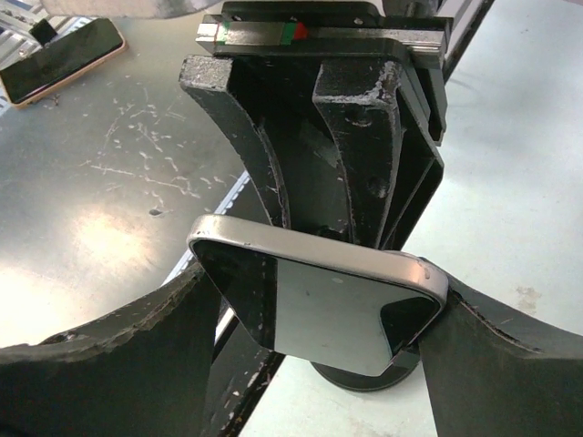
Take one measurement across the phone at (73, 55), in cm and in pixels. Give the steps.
Actual span ~ 16.2 cm
Edges: (6, 93), (118, 30)
Span in pixels = sqrt((118 - 6)**2 + (93 - 30)**2) = 129 px
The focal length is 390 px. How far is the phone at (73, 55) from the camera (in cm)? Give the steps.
Depth = focal length * actual span / span in pixels = 390 * 16.2 / 129 = 49.0 cm
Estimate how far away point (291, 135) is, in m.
0.149
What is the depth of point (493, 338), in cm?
7.7
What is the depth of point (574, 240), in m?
0.369
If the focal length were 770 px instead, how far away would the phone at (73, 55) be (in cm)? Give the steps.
Depth = focal length * actual span / span in pixels = 770 * 16.2 / 129 = 96.7 cm
